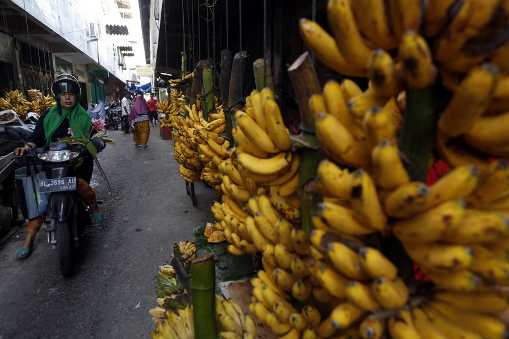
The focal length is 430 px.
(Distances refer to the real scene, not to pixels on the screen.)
the point at (373, 215) → the point at (489, 6) length: 0.565 metres
additional distance the woman riding motorcycle @ (56, 130) beyond the point at (373, 215): 2.195 metres
farther from viewpoint the point at (489, 6) vs the license plate: the license plate
